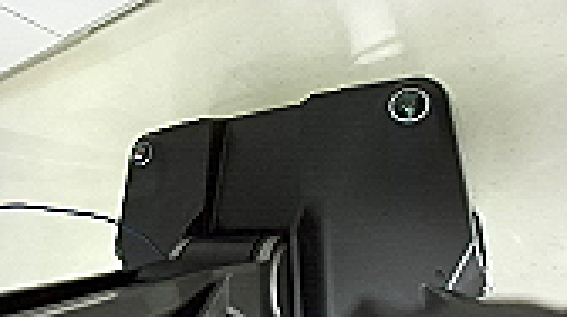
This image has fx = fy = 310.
Prompt: The spot at (440, 278) — depth? A rough figure will do. Spell it out.
Response: Thirty-nine centimetres

Prompt: I'd like to know how much farther the spot at (207, 32) is than the spot at (410, 210) from where the camera is. A rough figure will do. Spell it out.
Response: Sixty centimetres

Prompt: Can you measure the spot at (440, 278) to the spot at (494, 237)? A rough figure will do. Spell it out.
Response: Thirty-one centimetres

Prompt: For the spot at (494, 237) and the spot at (372, 193), which is farther from the camera?
Response: The spot at (494, 237)

Prompt: What distance is the spot at (440, 187) from the camera at? A rough figure will do. Spell it out.
Response: Forty-one centimetres

